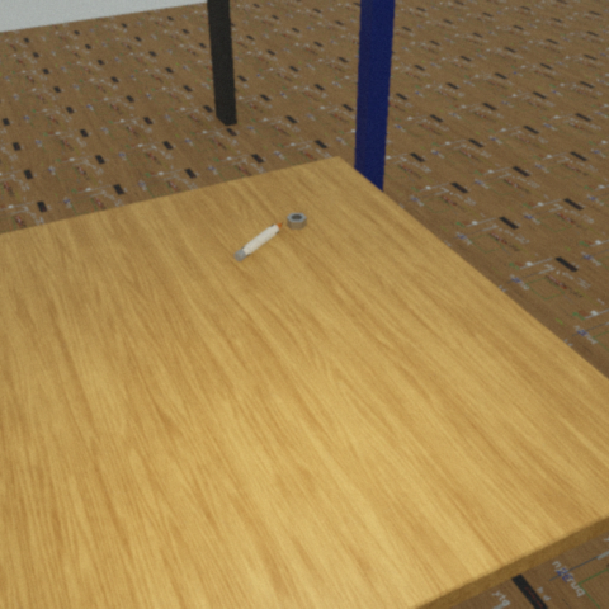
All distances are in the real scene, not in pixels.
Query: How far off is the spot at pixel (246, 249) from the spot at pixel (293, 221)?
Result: 96 mm.
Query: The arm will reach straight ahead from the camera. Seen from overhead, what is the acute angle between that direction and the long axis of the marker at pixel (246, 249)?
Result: 34 deg.
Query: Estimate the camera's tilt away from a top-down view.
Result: 53 deg.
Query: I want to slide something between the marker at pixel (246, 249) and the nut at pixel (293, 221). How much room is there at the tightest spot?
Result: 7 mm.
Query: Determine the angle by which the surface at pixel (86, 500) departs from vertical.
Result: 90 deg.
